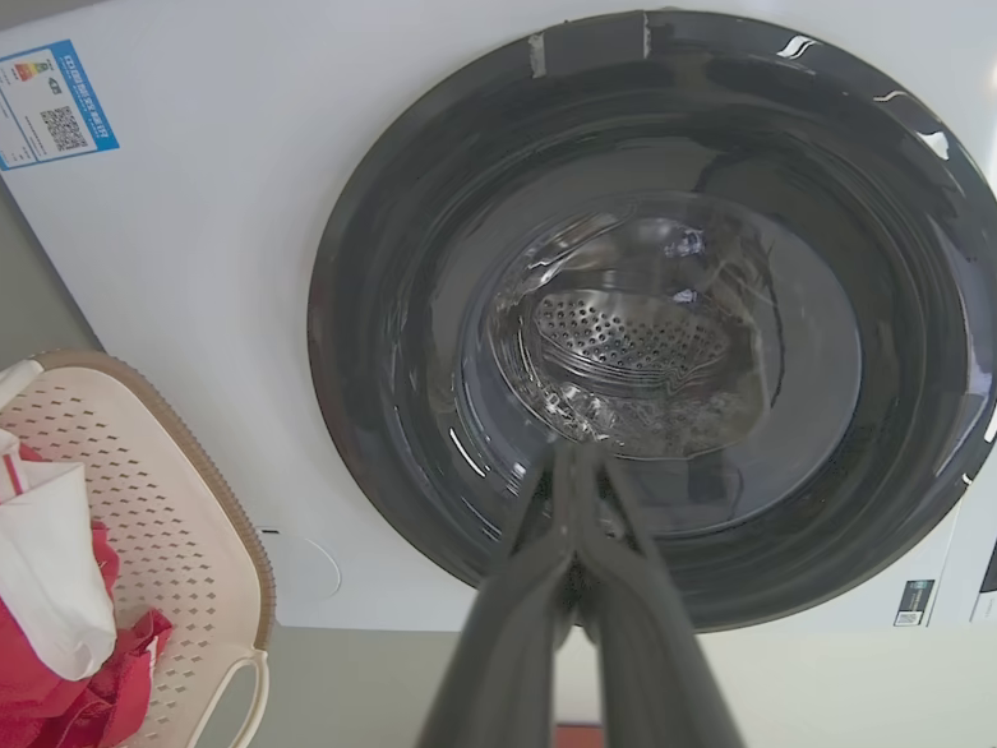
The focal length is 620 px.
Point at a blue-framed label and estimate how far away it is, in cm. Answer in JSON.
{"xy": [24, 93], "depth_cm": 39.5}
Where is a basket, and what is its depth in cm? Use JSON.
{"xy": [69, 400], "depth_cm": 41.4}
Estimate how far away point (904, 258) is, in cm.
37.1
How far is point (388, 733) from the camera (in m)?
0.934
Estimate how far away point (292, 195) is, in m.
0.413
